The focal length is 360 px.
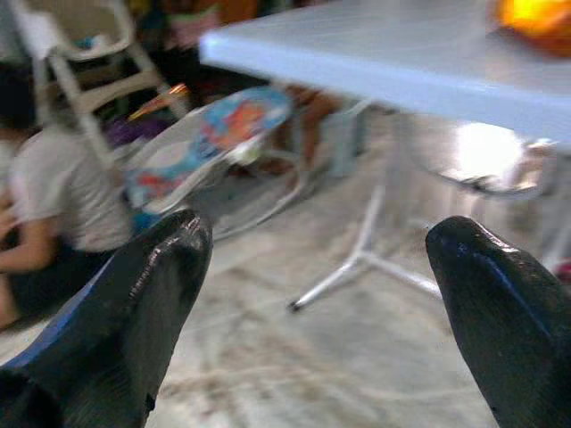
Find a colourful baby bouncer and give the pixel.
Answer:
(214, 134)

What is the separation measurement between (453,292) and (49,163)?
109.8 cm

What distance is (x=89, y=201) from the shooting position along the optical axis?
1035mm

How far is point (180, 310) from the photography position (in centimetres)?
8.4

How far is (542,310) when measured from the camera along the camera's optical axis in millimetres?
62

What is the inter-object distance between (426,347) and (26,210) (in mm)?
1076

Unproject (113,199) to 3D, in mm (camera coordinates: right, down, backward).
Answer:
(-517, -29, -1095)

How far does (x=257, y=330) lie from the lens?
3.147 feet

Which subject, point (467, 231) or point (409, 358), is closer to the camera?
point (467, 231)

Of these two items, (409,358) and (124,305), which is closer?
(124,305)

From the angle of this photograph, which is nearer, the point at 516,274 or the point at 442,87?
the point at 516,274

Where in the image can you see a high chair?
[80, 53]

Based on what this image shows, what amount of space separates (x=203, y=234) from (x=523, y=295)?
0.07m

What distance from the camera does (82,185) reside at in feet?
3.31

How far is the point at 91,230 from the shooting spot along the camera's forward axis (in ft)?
3.50

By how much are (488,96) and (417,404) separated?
719 mm

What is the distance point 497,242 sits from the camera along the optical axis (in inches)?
3.14

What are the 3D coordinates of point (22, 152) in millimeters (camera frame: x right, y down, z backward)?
(-682, -148, -944)

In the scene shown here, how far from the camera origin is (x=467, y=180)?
79.0 cm
